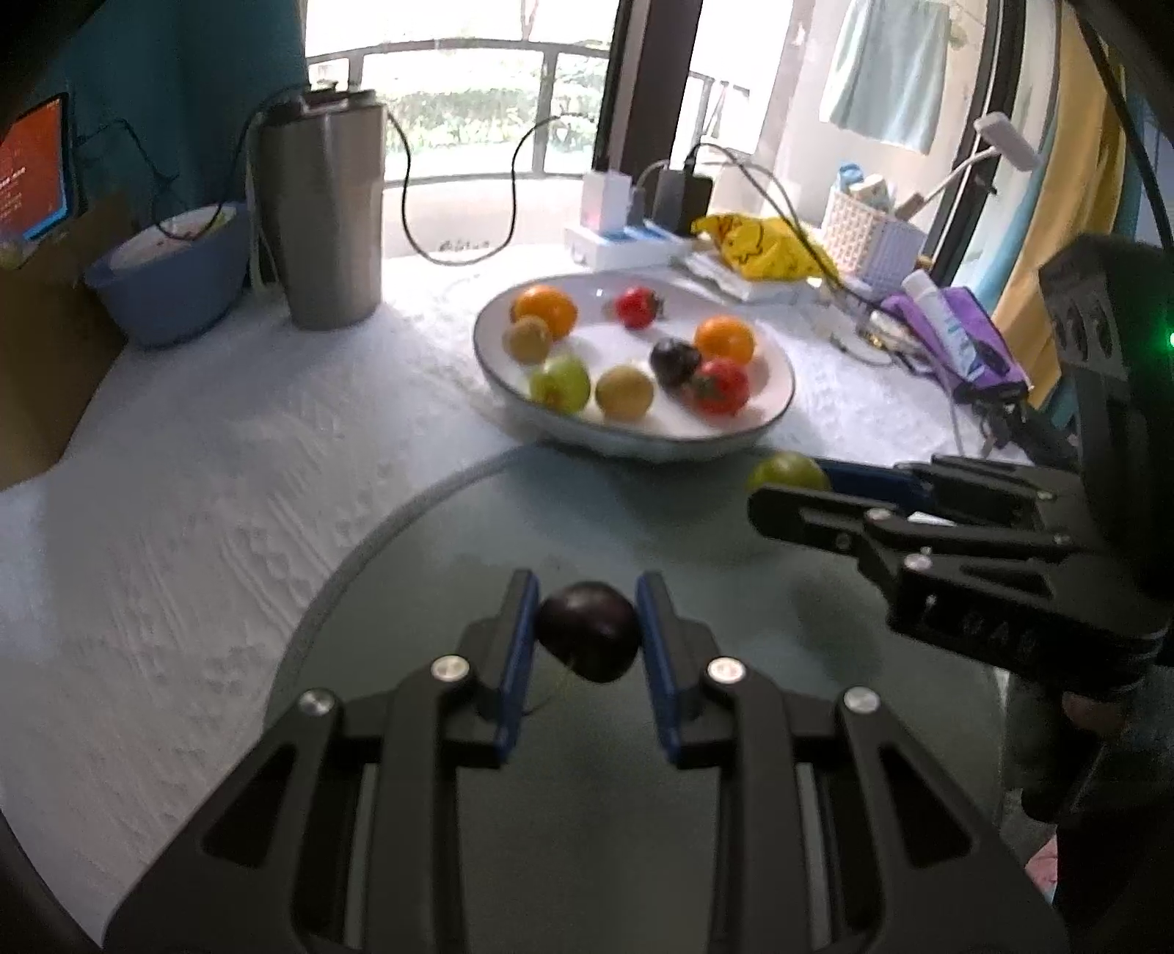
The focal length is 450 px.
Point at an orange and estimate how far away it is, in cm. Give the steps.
Location: (548, 303)
Opposite edges: (516, 296), (574, 322)
Size in the image = √((574 - 516)² + (322 - 296)²) = 64 px
True size ≈ 3.7 cm
Depth = focal length × true size / size in the image = 450 × 3.7 / 64 = 26.0 cm
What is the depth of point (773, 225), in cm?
33.2
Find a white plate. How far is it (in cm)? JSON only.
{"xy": [593, 343], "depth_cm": 26.6}
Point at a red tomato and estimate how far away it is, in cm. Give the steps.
Location: (719, 385)
Opposite edges: (719, 357), (719, 414)
Size in the image = 414 - 357 = 57 px
True size ≈ 2.9 cm
Depth = focal length × true size / size in the image = 450 × 2.9 / 57 = 22.9 cm
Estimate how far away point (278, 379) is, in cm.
21.9
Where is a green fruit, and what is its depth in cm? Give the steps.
Location: (560, 385)
Opposite edges: (530, 384), (591, 384)
Size in the image = 591 - 530 = 61 px
True size ≈ 2.8 cm
Depth = focal length × true size / size in the image = 450 × 2.8 / 61 = 20.7 cm
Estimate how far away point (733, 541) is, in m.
0.18
